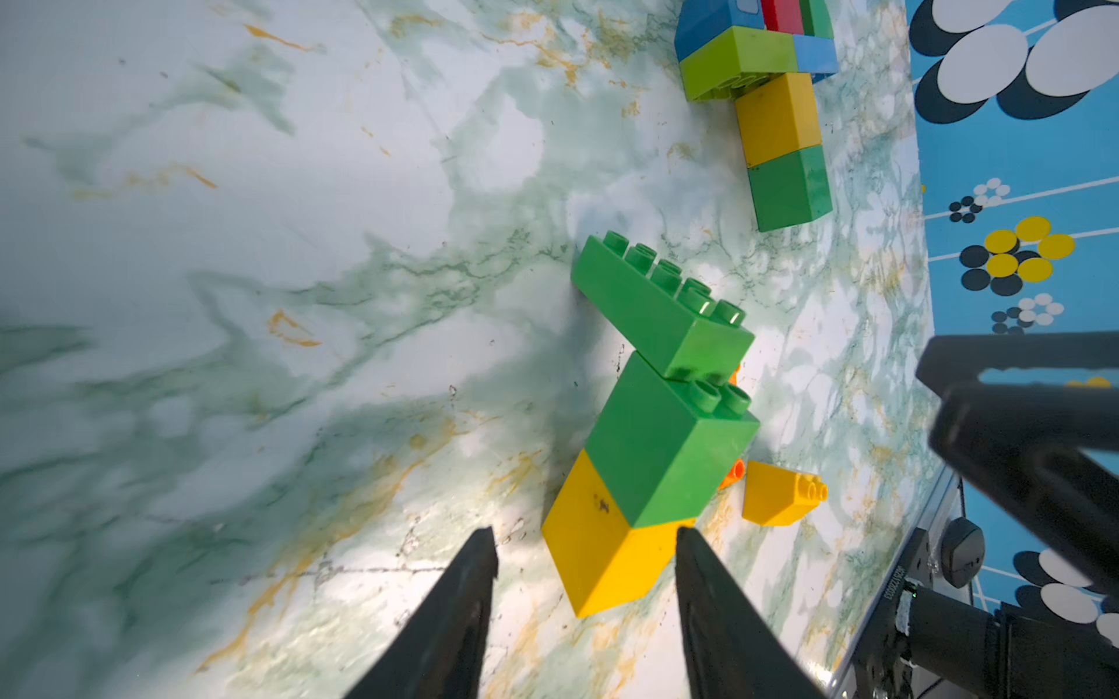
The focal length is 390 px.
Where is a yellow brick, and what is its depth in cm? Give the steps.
Position in the image: (612, 559)
Opposite edges: (548, 513), (656, 580)
Apparent span = √((656 - 548)² + (580 - 513)²) = 127 px
Actual span ≈ 4.1 cm
Distance from the camera = focal length · actual span / apparent span = 390 · 4.1 / 127 = 12.6 cm
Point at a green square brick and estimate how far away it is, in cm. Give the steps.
Position in the image: (674, 430)
Opposite edges: (627, 521), (700, 381)
Apparent span = √((700 - 627)² + (521 - 381)²) = 158 px
Actual span ≈ 4.3 cm
Distance from the camera = focal length · actual span / apparent span = 390 · 4.3 / 158 = 10.6 cm
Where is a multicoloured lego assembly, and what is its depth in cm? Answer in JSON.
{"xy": [755, 49], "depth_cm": 19.0}
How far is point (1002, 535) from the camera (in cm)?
55.3
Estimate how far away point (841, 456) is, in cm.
31.9
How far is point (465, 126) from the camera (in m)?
0.134
